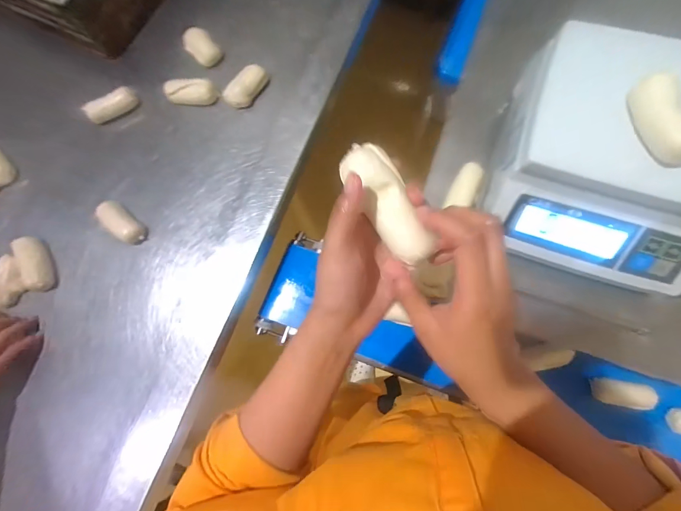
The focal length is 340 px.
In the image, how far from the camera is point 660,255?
0.371 m

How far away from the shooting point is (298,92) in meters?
0.615

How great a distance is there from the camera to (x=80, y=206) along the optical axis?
0.604 metres

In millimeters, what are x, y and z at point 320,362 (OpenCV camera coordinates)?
(-15, 88, 280)

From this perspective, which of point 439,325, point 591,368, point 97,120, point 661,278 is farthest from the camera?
point 97,120

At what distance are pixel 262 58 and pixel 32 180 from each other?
0.476m

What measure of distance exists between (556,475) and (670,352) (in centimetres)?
32.7

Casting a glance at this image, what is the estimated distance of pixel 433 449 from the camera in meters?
0.234

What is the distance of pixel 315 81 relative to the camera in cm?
62.1

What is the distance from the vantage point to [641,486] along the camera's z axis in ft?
0.870

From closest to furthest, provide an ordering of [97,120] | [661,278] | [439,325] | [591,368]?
[439,325]
[661,278]
[591,368]
[97,120]

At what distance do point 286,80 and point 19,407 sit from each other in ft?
2.401

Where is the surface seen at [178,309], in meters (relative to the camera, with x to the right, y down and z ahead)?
(-0.273, 0.090, 0.587)

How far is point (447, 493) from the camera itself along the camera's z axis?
0.200 m

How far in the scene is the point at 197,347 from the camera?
0.580 meters

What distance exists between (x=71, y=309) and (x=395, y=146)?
42.42 inches

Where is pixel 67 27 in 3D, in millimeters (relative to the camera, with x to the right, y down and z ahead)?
(-485, -408, 625)

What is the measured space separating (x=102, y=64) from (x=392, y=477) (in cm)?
83.8

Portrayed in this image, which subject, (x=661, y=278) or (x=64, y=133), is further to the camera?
(x=64, y=133)

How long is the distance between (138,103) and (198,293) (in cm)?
38.1

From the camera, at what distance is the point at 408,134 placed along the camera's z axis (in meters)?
1.292

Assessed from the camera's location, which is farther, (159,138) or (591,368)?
(159,138)

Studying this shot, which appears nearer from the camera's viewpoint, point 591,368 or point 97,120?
point 591,368
